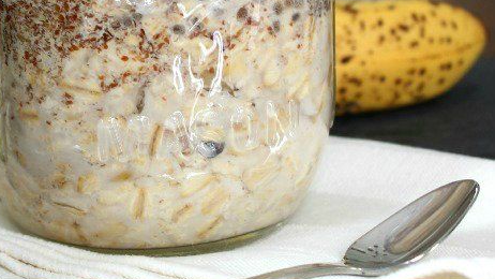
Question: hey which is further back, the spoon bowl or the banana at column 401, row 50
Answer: the banana

